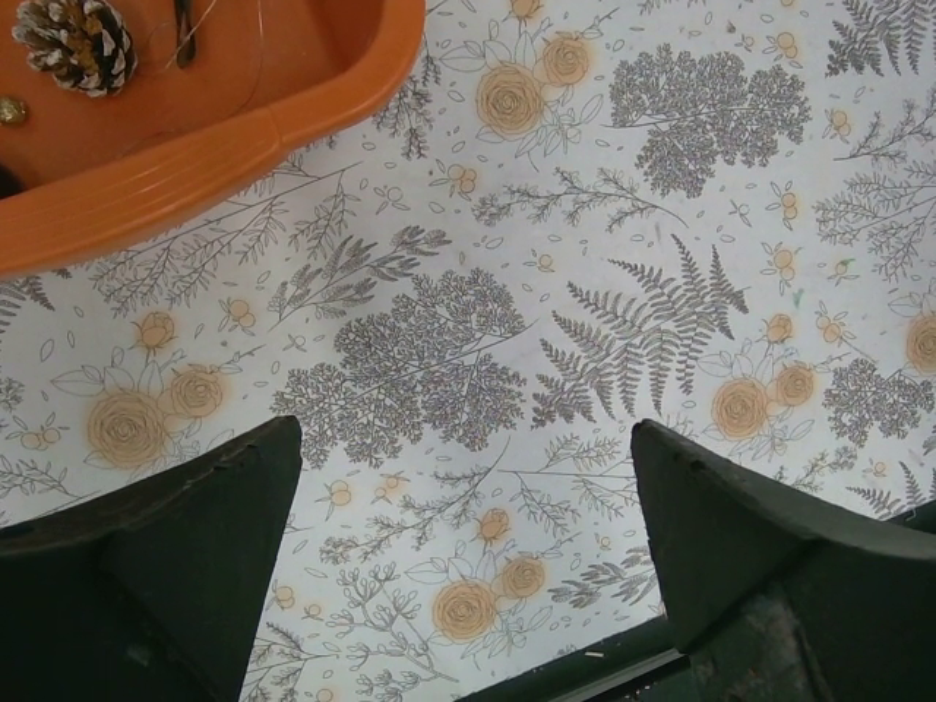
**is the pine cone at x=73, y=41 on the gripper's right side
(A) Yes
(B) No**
(B) No

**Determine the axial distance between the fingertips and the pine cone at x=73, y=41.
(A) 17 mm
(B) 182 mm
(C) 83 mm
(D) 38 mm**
(B) 182 mm

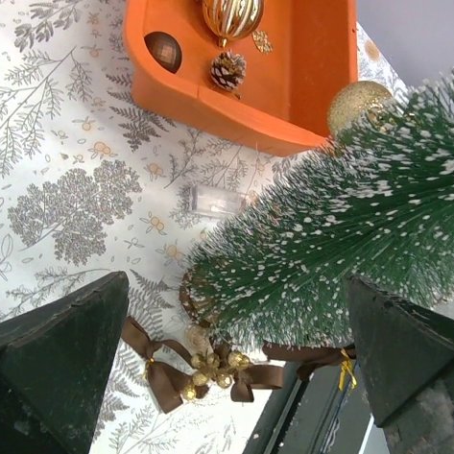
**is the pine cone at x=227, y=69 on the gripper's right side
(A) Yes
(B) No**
(B) No

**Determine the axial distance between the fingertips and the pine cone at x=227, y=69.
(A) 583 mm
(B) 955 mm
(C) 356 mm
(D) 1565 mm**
(C) 356 mm

